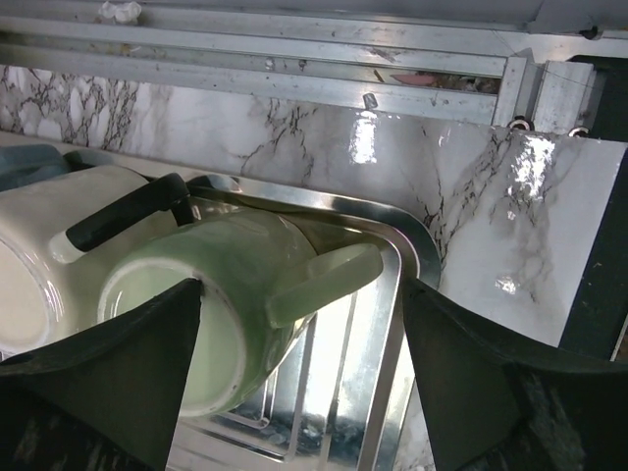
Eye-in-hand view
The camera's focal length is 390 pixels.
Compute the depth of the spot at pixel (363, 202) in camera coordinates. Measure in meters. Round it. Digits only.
0.20

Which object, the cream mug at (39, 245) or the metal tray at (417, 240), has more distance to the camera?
metal tray

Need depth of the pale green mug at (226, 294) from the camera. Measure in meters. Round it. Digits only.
0.15

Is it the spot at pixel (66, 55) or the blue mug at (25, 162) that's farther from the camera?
spot at pixel (66, 55)

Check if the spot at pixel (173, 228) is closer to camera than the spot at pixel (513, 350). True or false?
false

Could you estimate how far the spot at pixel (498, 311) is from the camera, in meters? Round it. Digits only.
0.21

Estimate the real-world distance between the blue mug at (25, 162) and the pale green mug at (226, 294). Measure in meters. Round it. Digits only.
0.16

